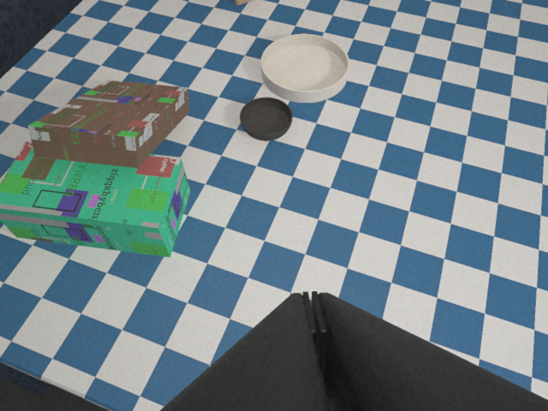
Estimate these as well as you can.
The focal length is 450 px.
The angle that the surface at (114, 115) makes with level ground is 26 degrees.
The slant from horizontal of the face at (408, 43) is 0 degrees.
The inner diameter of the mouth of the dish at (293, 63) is 95mm.
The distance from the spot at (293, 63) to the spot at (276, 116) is 86mm.
